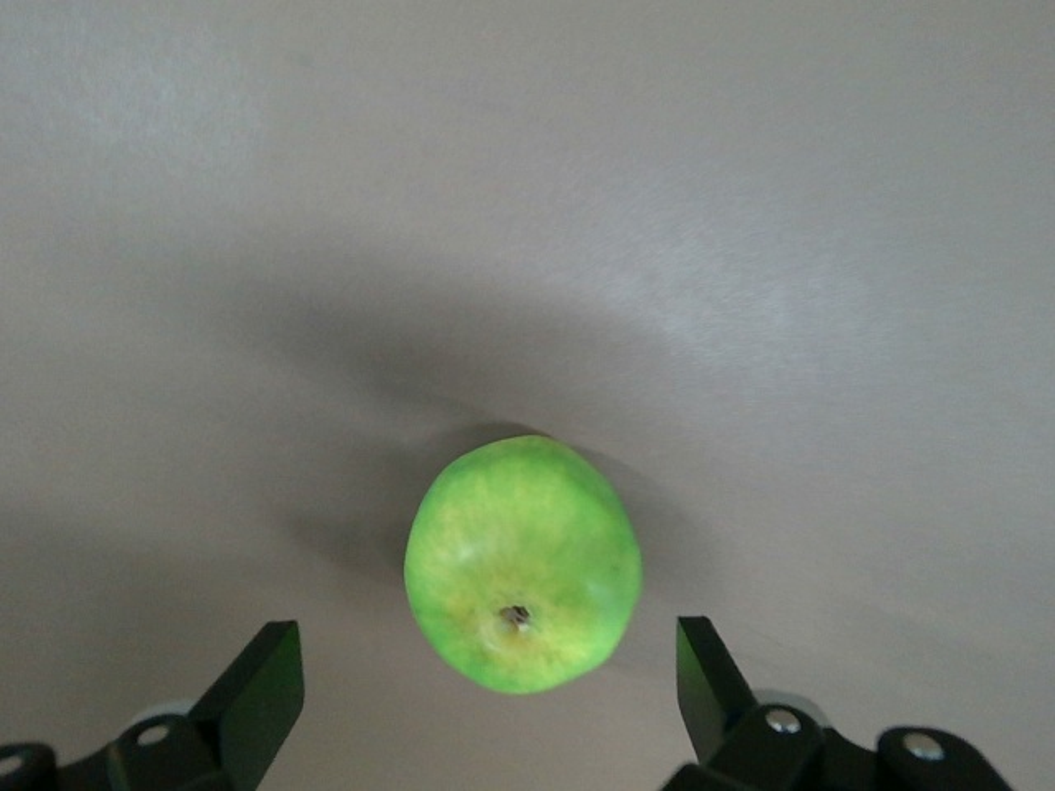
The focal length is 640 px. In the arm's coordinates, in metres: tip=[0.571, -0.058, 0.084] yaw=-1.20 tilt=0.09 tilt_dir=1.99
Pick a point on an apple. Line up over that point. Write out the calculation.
Apple: pixel (523, 564)
Spot straight below the gripper: (499, 598)
Error right in the image ≈ 0.007 m
Error up in the image ≈ 0.010 m
Image right, in the arm's axes = (cos(yaw), sin(yaw)) = (cos(-1.20), sin(-1.20)) = (0.362, -0.932)
Image up, in the arm's axes = (-sin(yaw), cos(yaw)) = (0.932, 0.362)
Move = error right · image right + error up · image up = 0.007 · (0.362, -0.932) + 0.010 · (0.932, 0.362) = (0.012, -0.003) m
New position = tip + move = (0.571, -0.058) + (0.012, -0.003) = (0.583, -0.061) m
Distance to move = √(0.012² + (-0.003)²) = 0.012 m
Lined up already (within 0.02 m)? 0.012 < 0.02, so yes
